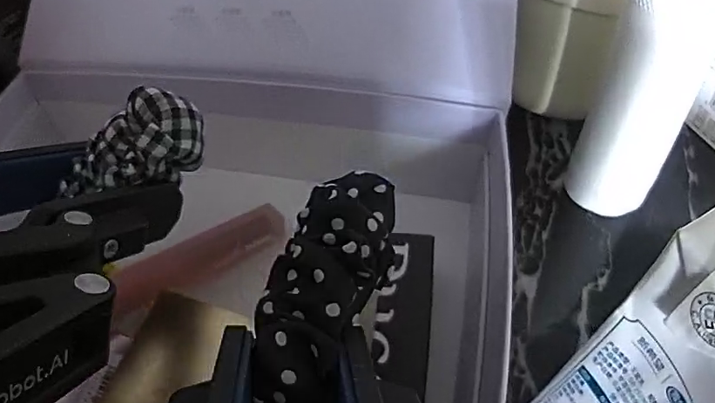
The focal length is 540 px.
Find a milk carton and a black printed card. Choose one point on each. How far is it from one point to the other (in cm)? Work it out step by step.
Milk carton: at (698, 337), depth ~ 7.7 cm
Black printed card: at (406, 303), depth ~ 17.4 cm
Offset across the image ~ 3.9 cm
Depth offset = 17.4 - 7.7 = 9.7 cm
Straight-line distance = sqrt(offset across the image**2 + depth offset**2) = sqrt(3.9**2 + 9.7**2) = 10.5 cm
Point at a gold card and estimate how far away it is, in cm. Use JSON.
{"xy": [165, 347], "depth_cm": 15.7}
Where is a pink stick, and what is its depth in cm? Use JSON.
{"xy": [208, 256], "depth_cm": 20.6}
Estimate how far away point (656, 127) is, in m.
0.18
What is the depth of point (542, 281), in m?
0.21
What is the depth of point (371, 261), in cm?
12.4
